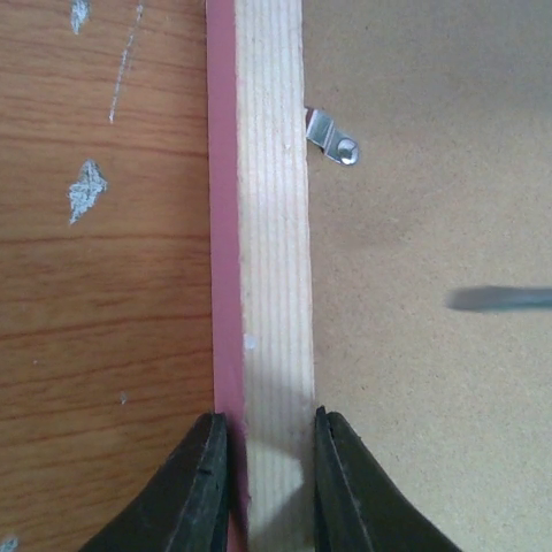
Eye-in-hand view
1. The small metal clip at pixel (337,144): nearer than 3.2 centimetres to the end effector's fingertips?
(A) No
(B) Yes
A
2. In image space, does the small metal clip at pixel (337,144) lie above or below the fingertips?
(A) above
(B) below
A
